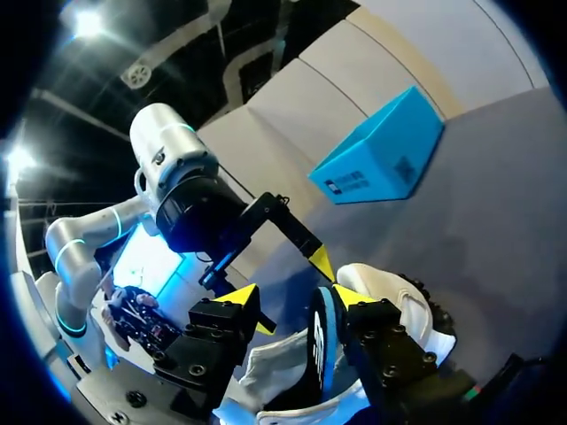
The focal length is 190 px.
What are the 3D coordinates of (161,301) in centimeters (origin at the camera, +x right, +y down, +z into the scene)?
(-147.1, 91.8, 150.3)

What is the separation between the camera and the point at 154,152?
17.1 cm

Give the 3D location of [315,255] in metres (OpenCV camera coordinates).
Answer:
(0.019, 0.036, 0.173)

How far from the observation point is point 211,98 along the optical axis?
3901mm

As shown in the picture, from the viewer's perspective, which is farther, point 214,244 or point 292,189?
point 292,189

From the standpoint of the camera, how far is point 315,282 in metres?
0.37

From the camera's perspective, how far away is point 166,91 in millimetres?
2701

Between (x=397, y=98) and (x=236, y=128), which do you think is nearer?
(x=397, y=98)

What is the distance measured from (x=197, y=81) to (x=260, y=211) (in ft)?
16.10

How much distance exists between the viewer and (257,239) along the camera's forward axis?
66.98 inches

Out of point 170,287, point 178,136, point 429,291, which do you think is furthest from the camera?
point 170,287

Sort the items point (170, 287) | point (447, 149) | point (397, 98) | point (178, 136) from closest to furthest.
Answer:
point (178, 136), point (447, 149), point (397, 98), point (170, 287)

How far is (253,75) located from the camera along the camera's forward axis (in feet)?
13.52

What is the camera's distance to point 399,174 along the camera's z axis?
306 millimetres

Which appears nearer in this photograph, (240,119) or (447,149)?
(447,149)

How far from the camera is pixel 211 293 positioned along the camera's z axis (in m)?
1.74

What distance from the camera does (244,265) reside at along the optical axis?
1865mm

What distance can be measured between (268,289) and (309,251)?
1.427ft

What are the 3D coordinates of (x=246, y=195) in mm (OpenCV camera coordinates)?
(-416, -192, 1538)

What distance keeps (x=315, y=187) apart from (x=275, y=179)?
416 mm

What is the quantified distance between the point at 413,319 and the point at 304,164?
6.078 feet

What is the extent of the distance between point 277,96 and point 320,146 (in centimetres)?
71.9

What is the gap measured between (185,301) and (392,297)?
7.009 feet
